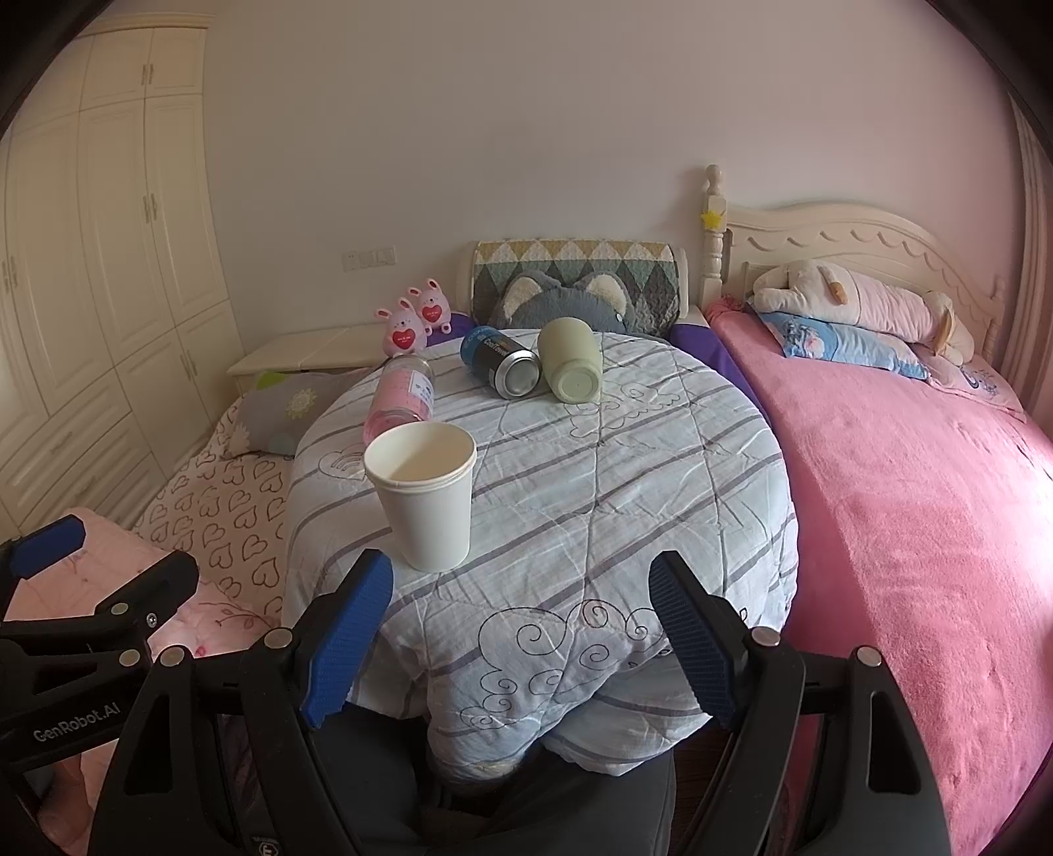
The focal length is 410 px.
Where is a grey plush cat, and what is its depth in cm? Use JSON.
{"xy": [535, 298], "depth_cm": 112.2}
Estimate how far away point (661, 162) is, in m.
1.044
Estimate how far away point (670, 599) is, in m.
0.098
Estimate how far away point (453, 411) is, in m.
0.473
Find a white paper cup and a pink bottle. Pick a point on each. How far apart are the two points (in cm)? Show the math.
White paper cup: pixel (418, 465), depth ~ 25.6 cm
Pink bottle: pixel (403, 394), depth ~ 38.6 cm
Offset across the image ~ 8.1 cm
Depth offset = 38.6 - 25.6 = 13.0 cm
Total distance = sqrt(offset across the image**2 + depth offset**2) = sqrt(8.1**2 + 13.0**2) = 15.3 cm
